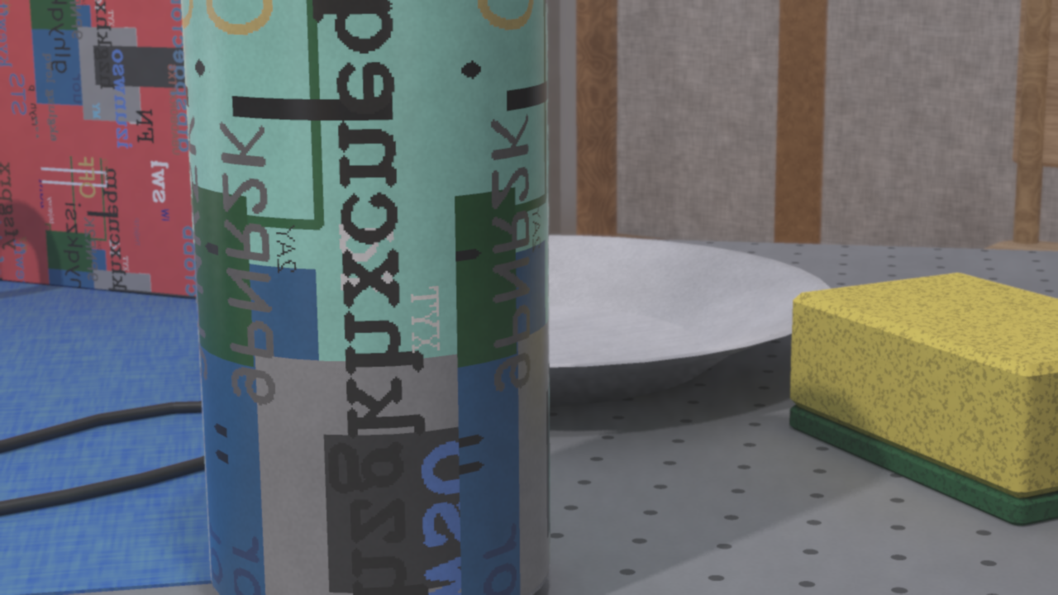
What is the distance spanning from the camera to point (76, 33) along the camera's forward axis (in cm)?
58.9

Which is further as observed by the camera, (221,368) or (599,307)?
(599,307)

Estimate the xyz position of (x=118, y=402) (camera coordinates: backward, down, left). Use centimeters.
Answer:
(-46.7, 2.9, 11.2)

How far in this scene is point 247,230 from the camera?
0.294 m

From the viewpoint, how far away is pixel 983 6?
12.595ft

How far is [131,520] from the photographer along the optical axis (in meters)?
0.376

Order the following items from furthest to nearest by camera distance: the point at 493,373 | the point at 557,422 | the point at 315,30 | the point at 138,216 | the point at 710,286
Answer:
1. the point at 138,216
2. the point at 710,286
3. the point at 557,422
4. the point at 493,373
5. the point at 315,30

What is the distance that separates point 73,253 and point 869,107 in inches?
141.45

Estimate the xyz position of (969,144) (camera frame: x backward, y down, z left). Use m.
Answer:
(-3.917, -0.351, -1.006)

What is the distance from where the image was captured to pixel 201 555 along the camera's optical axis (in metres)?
0.355

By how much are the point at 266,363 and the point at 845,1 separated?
387.8cm

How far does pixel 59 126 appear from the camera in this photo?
0.600m

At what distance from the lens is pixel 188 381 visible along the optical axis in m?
0.488

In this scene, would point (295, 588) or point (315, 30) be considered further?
point (295, 588)

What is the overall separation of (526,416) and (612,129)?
346.5 centimetres

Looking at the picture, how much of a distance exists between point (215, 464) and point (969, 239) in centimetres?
380.2

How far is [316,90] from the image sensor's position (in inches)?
11.16
